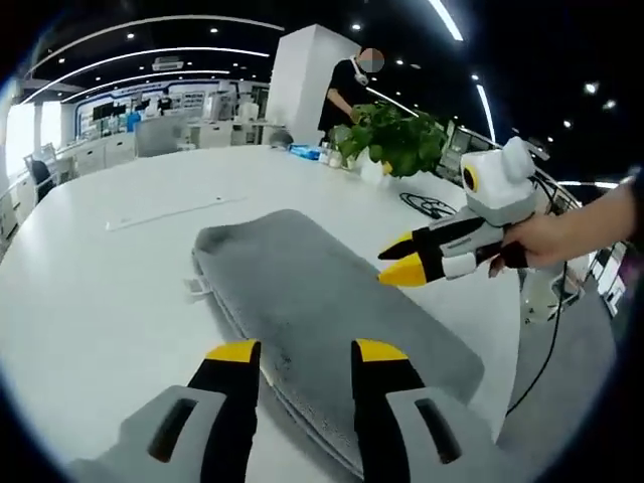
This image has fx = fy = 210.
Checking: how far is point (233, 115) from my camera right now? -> 2699 mm
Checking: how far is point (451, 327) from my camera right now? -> 222 mm
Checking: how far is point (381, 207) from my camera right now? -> 512 mm
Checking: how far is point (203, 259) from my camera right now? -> 234 mm
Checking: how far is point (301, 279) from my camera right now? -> 250 mm
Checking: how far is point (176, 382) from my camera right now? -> 120 mm
